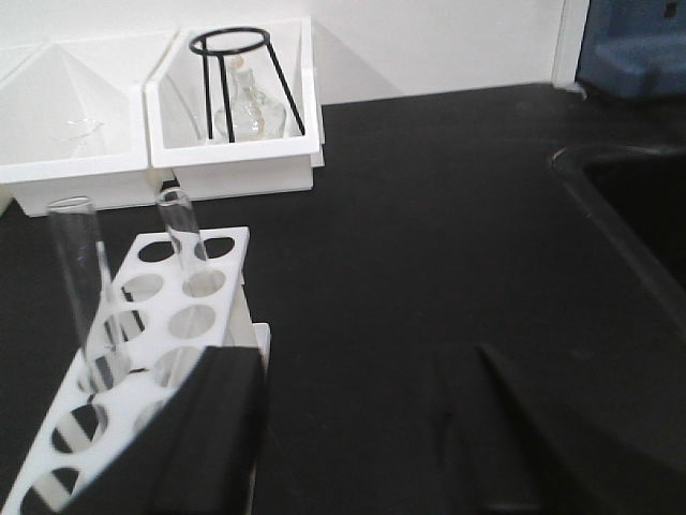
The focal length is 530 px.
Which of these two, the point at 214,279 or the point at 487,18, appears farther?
the point at 487,18

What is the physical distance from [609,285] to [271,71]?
0.397 m

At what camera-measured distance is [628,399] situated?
1.057 feet

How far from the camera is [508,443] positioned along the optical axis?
0.263 feet

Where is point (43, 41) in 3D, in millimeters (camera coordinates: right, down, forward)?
(-360, -240, 641)

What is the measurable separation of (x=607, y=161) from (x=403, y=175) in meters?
0.208

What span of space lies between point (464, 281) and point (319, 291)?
4.50 inches

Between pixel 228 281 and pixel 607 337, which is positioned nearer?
pixel 228 281

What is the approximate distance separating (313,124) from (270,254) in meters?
0.129

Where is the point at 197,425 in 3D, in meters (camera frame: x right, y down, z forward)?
(-0.023, 0.029, 0.085)

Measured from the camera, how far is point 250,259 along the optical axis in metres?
0.460

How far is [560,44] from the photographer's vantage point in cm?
68.3

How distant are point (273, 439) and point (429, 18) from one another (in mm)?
539

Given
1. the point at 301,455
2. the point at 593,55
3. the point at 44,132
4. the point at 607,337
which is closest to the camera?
the point at 301,455

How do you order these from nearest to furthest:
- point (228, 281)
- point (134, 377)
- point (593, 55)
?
point (134, 377)
point (228, 281)
point (593, 55)

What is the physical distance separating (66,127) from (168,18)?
177mm

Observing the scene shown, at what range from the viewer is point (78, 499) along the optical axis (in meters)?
0.067

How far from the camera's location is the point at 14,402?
35.6cm

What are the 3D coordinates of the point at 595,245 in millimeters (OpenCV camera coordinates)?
(208, 4, 439)

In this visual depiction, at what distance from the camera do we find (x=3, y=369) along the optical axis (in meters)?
0.381

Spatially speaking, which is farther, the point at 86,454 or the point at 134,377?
the point at 134,377

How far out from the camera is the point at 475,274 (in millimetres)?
423

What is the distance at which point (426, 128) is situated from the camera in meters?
0.633
